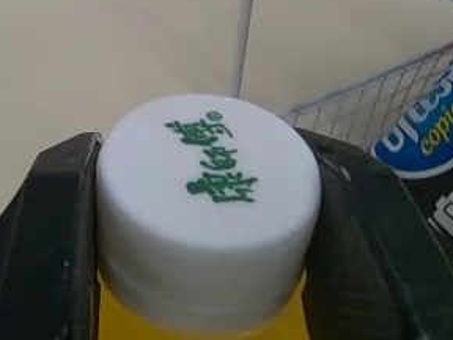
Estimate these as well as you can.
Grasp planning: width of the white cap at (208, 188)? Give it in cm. Approx. 2.7 cm.
